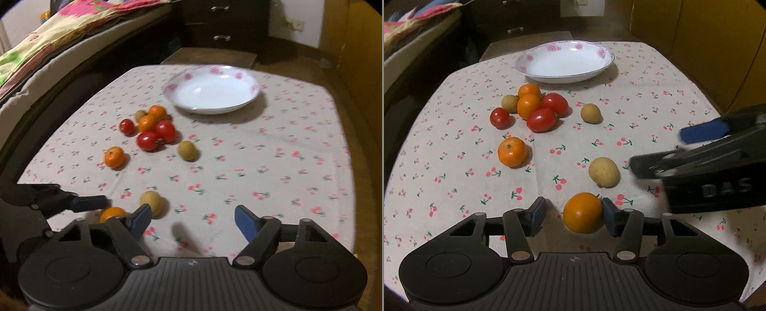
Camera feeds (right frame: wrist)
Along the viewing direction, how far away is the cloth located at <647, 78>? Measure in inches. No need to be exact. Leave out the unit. 12
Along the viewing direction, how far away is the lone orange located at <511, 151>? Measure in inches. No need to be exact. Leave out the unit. 7
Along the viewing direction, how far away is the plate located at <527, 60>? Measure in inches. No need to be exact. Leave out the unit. 12
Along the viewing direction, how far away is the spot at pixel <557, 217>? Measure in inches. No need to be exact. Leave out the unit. 6
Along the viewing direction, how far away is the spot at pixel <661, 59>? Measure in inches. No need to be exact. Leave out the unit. 14
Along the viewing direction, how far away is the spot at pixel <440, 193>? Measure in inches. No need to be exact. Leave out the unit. 7
